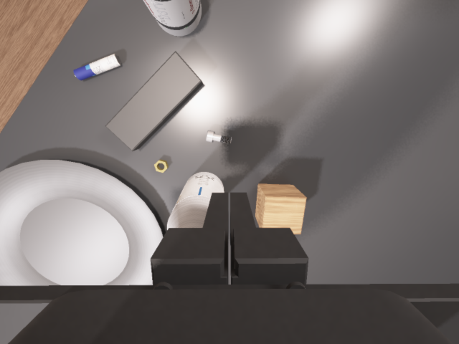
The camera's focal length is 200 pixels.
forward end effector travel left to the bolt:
9.7 cm
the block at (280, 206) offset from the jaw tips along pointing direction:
7.1 cm
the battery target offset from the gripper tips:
Left: 12.8 cm, up: 11.0 cm, forward: 8.8 cm
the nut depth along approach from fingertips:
10.3 cm
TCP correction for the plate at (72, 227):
Left: 19.0 cm, down: 6.5 cm
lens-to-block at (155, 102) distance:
19.8 cm
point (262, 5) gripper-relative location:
Right: 3.3 cm, up: 17.1 cm, forward: 10.3 cm
